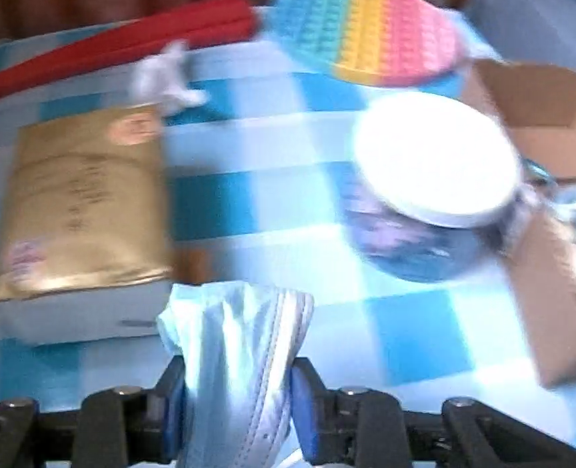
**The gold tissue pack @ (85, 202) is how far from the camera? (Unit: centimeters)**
24.9

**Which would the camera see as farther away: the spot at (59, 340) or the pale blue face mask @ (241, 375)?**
spot at (59, 340)

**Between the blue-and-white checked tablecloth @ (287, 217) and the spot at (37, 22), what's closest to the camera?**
blue-and-white checked tablecloth @ (287, 217)

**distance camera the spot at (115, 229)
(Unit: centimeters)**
24.1

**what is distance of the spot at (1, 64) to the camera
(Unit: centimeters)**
42.9

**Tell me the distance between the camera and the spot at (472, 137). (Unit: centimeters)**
28.4

